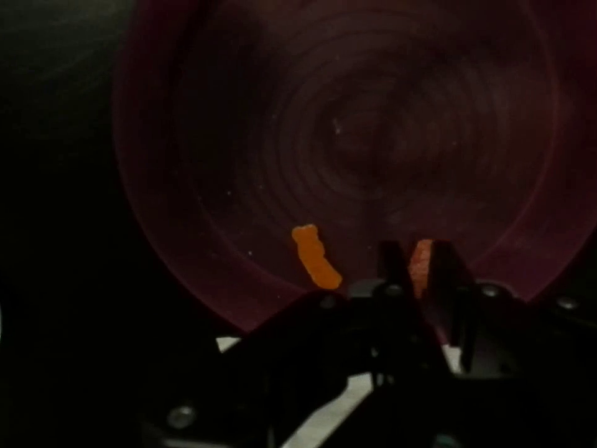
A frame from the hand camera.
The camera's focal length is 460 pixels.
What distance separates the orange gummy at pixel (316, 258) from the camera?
~20.7 cm
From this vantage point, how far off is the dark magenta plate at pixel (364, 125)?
~18.3 cm
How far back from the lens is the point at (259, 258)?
~21.2 cm
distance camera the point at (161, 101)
~18.4 cm
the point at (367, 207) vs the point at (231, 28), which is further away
the point at (367, 207)
